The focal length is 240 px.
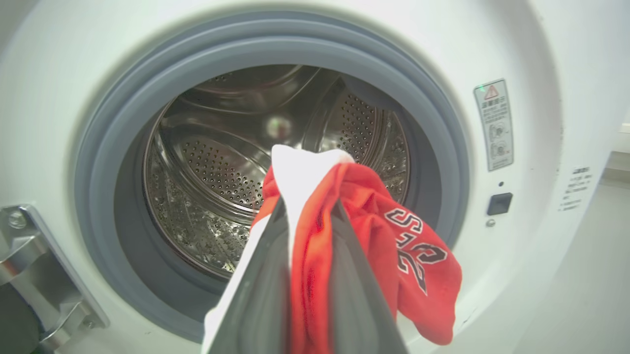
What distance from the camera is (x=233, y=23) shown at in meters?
0.144

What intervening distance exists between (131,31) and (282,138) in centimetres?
44.1

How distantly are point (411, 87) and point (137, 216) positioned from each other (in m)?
0.272

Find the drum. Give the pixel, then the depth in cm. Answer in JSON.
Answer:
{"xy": [211, 172], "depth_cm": 60.2}

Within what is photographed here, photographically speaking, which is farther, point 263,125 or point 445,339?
point 263,125

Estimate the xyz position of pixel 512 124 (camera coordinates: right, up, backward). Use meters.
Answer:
(0.168, 0.040, -0.199)

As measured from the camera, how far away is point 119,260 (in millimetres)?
204

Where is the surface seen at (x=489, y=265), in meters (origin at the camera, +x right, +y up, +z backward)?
(0.200, -0.107, -0.267)

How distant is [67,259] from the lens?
19.8cm

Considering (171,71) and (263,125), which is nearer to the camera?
(171,71)

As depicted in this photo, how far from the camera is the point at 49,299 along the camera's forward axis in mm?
204

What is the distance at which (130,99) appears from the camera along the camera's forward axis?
15.4cm

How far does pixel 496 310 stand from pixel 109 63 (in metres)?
0.439

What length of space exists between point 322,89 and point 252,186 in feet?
0.977

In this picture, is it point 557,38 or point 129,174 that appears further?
point 129,174

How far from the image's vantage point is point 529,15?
0.491ft

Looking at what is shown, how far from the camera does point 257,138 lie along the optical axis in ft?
1.862

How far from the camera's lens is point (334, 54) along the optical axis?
0.157m
